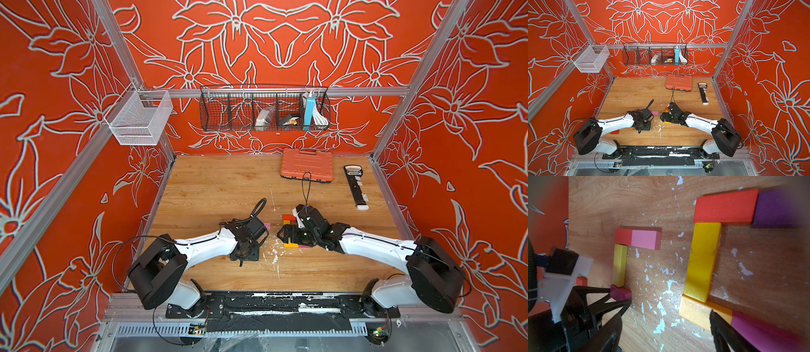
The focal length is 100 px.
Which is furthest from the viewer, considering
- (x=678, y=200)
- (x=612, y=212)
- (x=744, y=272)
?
(x=612, y=212)

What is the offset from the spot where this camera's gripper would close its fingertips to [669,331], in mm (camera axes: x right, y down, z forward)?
(5, 59, 73)

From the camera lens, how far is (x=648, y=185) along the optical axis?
0.607 ft

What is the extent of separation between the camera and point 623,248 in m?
0.216

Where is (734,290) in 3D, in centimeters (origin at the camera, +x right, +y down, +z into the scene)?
(8.1, 3.2, 11.7)

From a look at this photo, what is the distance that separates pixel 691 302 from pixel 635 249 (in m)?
0.146

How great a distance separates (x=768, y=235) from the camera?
100 mm

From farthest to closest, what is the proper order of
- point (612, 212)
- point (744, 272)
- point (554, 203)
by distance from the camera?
point (554, 203)
point (612, 212)
point (744, 272)

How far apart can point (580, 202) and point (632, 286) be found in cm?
38.7

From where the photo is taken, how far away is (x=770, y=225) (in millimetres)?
91

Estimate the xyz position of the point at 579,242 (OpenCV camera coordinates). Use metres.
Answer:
(-0.344, -0.073, 0.391)

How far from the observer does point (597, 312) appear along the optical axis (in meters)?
0.159

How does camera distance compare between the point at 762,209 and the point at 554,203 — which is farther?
the point at 554,203

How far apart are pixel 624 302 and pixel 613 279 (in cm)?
6.2

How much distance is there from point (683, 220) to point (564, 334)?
0.232 m

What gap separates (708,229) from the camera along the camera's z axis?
0.117 meters

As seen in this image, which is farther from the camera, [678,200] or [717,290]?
[678,200]

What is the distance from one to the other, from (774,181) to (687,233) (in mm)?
97

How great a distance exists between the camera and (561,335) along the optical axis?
142mm

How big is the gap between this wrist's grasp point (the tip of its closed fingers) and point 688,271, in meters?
0.061

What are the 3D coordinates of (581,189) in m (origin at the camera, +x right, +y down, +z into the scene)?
(-0.308, -0.247, 0.361)

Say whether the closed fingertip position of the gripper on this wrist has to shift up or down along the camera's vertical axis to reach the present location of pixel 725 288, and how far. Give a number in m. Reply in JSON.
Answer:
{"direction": "up", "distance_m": 0.020}

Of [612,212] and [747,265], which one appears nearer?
[747,265]

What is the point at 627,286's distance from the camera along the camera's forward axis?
8.99 inches

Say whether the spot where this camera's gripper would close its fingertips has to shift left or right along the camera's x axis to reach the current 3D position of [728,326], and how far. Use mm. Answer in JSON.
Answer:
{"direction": "right", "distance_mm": 46}

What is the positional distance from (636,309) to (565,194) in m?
0.617

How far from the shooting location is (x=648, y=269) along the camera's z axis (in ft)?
0.627
